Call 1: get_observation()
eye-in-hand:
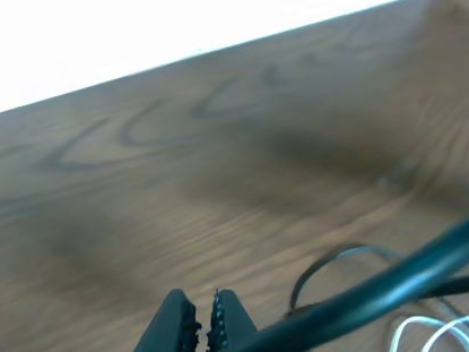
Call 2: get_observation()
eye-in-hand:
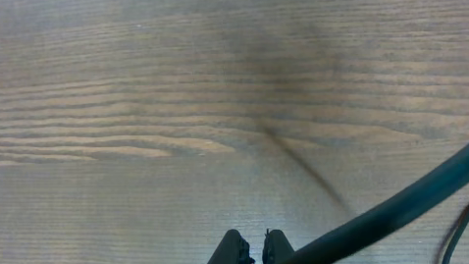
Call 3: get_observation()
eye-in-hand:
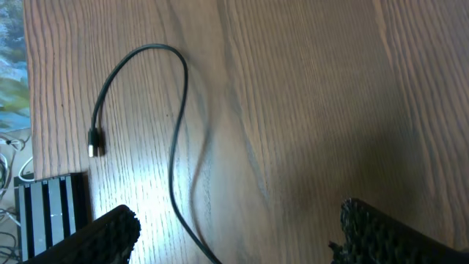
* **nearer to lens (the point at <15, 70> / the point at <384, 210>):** the point at <384, 210>
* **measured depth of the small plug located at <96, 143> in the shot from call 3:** 278 mm
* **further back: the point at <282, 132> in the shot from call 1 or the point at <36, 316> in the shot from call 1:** the point at <282, 132> in the shot from call 1
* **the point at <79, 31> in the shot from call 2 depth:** 345 mm
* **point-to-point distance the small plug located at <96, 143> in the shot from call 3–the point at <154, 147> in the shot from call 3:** 70 mm
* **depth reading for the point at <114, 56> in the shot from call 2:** 330 mm
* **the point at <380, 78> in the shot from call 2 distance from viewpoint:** 273 mm
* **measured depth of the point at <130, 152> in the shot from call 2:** 306 mm
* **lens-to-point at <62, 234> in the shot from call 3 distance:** 66 mm
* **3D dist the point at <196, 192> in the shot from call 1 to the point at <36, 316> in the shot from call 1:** 201 mm
